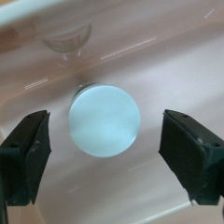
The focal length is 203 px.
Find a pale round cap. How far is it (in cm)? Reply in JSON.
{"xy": [104, 120], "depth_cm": 10.9}
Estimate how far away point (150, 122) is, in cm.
16.7
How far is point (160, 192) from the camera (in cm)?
17.7
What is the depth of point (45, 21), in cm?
14.7
